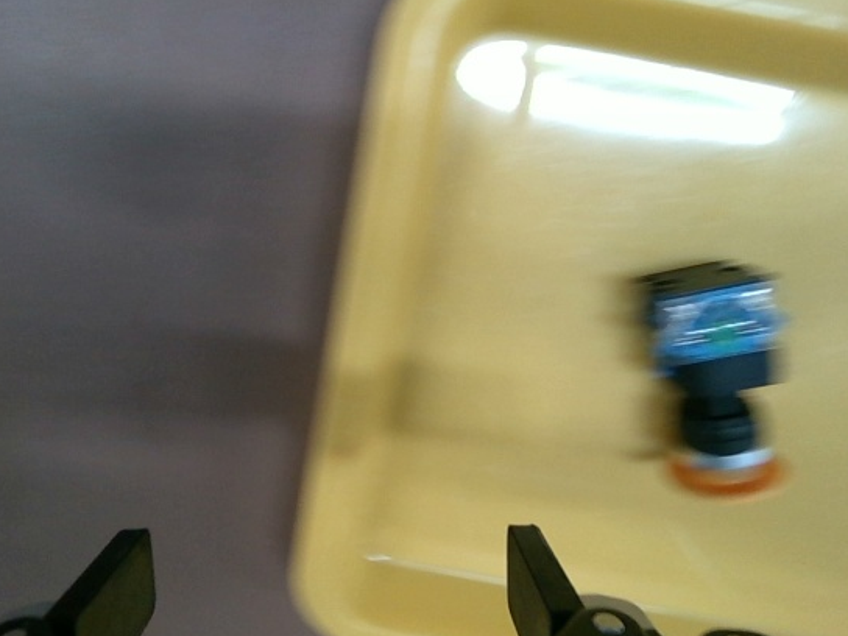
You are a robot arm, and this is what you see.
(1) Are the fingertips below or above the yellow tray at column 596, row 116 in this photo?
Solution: The fingertips appear below the yellow tray at column 596, row 116 in the photo.
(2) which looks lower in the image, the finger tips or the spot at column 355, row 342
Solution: The finger tips are lower in the image.
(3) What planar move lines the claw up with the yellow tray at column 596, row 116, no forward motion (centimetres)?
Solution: Move the gripper 8.8 cm to the right and 12.2 cm up.
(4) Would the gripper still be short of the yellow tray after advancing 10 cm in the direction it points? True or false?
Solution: False.
